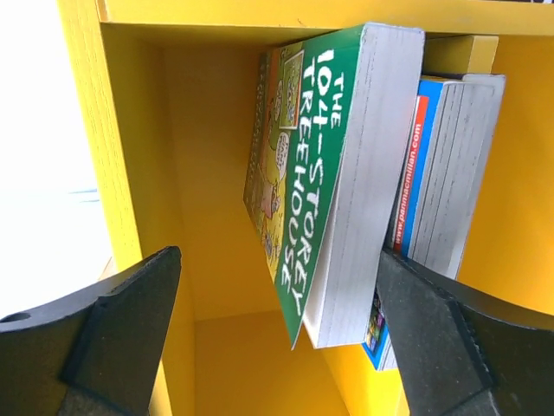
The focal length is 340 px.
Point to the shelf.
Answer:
(156, 173)

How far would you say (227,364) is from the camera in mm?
370

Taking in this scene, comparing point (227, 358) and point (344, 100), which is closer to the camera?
point (344, 100)

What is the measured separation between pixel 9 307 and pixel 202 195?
36.3cm

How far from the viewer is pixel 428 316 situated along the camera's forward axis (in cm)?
9.7

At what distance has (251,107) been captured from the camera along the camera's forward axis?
0.33 metres

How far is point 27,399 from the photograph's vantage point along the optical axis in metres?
0.06

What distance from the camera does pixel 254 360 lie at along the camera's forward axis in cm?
37.8

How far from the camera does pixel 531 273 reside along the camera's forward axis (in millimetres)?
314

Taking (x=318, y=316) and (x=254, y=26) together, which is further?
(x=318, y=316)

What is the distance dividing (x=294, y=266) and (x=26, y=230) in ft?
1.73

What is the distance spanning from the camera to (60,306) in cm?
8.5

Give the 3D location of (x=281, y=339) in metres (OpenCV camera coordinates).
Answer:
(0.002, 0.153, 0.407)

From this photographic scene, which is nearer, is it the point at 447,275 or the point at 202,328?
the point at 447,275

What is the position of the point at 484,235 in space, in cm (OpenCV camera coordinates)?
(22.0, 2.5, 36.3)

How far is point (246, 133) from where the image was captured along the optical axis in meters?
0.34

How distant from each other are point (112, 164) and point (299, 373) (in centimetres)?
32.0

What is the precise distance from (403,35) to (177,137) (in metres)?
0.26
